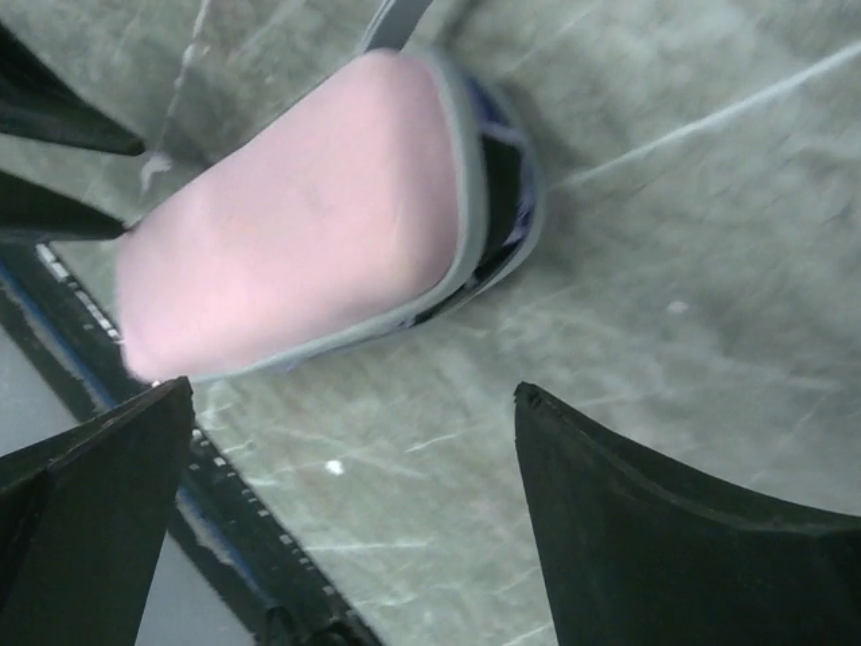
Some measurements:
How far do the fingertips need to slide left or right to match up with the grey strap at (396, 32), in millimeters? 13 millimeters right
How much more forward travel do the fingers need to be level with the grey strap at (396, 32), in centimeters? Around 11 centimeters
